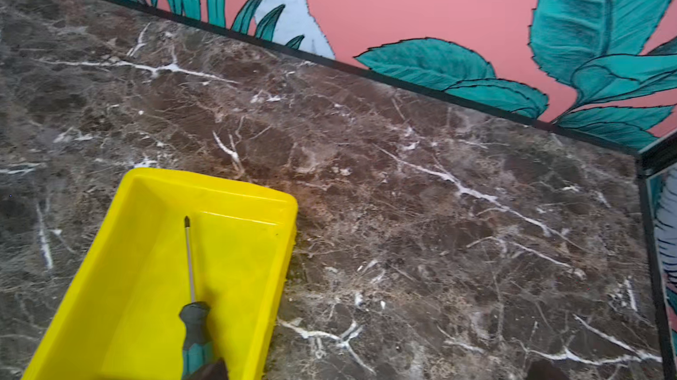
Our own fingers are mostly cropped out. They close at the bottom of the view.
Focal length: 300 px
Operator: What's the lateral misalignment of the yellow bin near (x=104, y=368) relative to the jaws, in cm?
Robot: 27.1 to the left
Operator: How far should the end effector advance along its axis to be level with the screwdriver near (x=196, y=311), in cm?
Robot: 17.0
Operator: Determine whether the screwdriver near (x=196, y=311) is positioned to the right of the gripper in the frame.
Robot: no
Operator: how much further forward from fingertips to the yellow bin near (x=104, y=368)
Use cm.
Robot: 13.2
